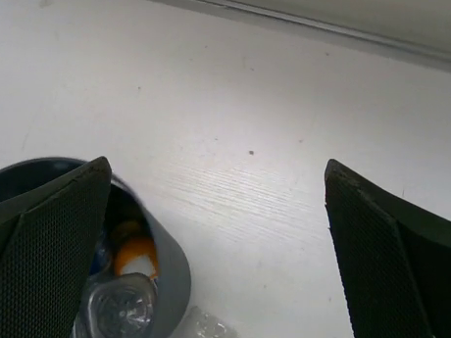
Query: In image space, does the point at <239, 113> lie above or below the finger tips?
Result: Above
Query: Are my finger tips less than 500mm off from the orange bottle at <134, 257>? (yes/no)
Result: Yes
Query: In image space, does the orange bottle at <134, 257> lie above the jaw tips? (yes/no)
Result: No
